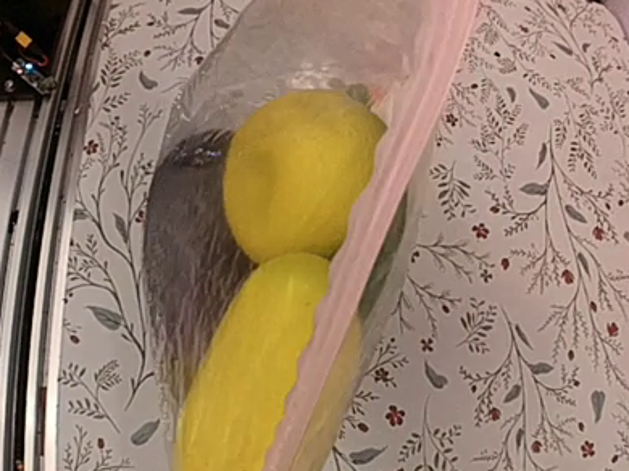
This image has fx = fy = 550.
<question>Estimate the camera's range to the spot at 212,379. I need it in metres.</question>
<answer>It's roughly 0.179 metres from the lens.</answer>
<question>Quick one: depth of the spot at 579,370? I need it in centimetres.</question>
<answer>Depth: 47.9 centimetres.</answer>
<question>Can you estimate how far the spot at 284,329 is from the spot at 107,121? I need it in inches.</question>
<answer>15.8 inches or so.</answer>
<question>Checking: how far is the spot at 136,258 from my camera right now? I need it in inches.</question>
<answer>Roughly 17.7 inches from the viewpoint.</answer>
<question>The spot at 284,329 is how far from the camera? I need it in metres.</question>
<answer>The spot at 284,329 sits about 0.168 metres away.</answer>
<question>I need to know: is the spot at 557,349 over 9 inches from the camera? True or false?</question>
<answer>true</answer>
